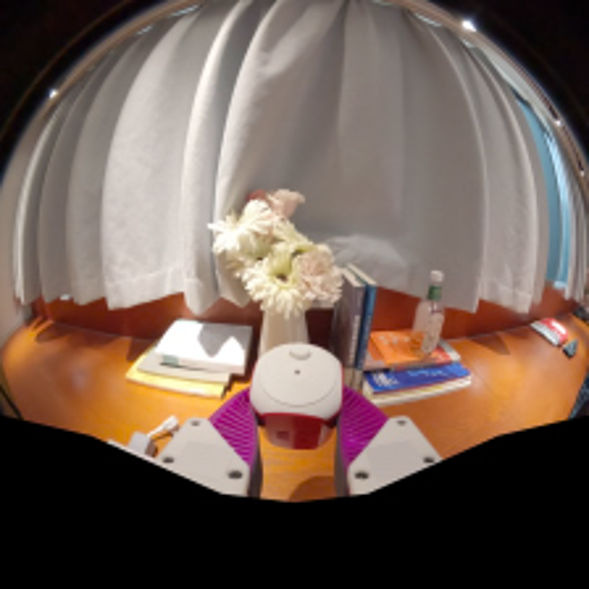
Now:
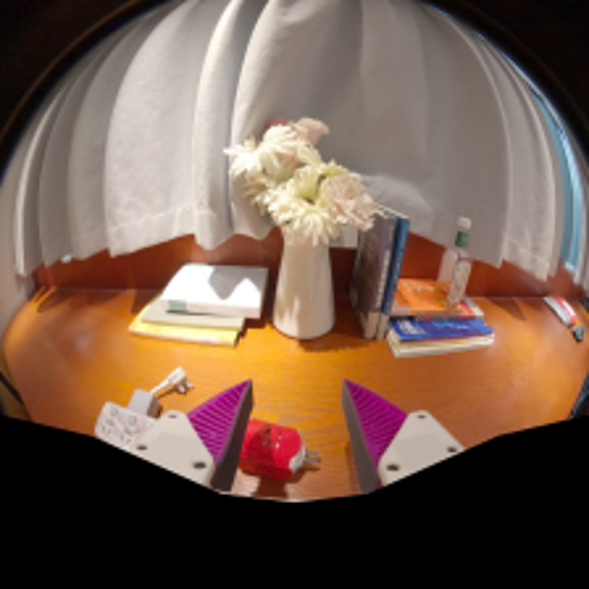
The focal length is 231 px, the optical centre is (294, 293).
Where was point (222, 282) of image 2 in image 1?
[210, 340]
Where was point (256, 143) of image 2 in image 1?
[237, 217]
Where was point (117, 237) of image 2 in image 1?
[114, 293]
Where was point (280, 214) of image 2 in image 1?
[255, 293]
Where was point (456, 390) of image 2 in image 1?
[427, 433]
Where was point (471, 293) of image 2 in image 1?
[451, 334]
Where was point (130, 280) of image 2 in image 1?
[125, 327]
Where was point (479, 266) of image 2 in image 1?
[456, 313]
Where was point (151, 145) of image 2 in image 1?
[143, 206]
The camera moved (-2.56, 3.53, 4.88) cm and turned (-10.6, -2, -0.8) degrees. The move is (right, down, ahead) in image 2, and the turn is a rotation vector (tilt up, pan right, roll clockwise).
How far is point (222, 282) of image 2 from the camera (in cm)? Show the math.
In image 1: (210, 340)
Lens distortion: too large to triangulate
Depth ≈ 49.0 cm
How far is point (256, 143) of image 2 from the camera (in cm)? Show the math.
In image 1: (237, 217)
Lens distortion: too large to triangulate
Depth ≈ 30.7 cm
